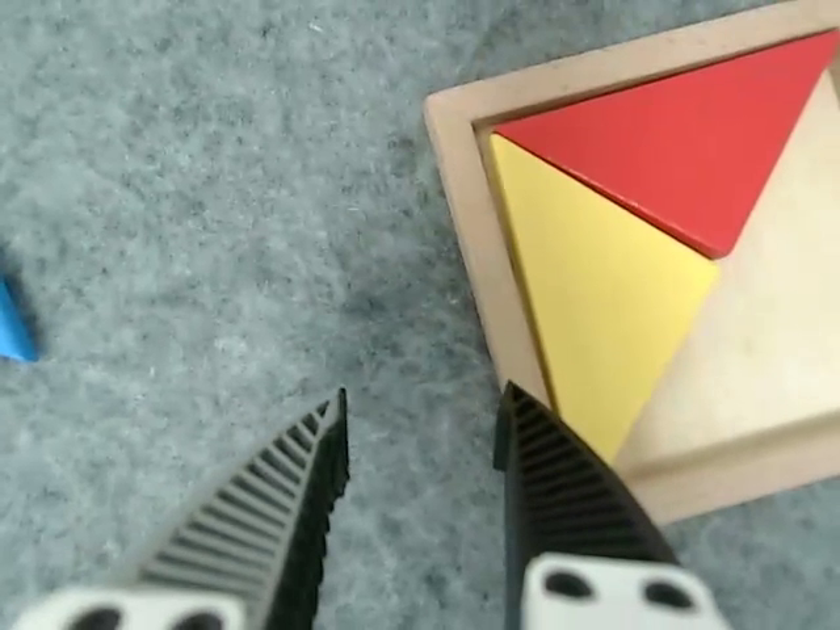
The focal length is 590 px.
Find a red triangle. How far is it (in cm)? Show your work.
Pixel: (684, 147)
Edges: (667, 78), (717, 256)
Span in pixels = √((717 - 667)² + (256 - 78)²) = 185 px
Actual span ≈ 4.5 cm
Distance = focal length · actual span / span in pixels = 590 · 4.5 / 185 = 14.4 cm
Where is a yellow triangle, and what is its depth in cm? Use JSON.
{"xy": [617, 289], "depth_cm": 14.3}
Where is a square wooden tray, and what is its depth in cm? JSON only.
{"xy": [692, 462], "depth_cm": 14.6}
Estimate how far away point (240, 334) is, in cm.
14.9
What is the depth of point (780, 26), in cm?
14.5
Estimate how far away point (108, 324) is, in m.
0.149
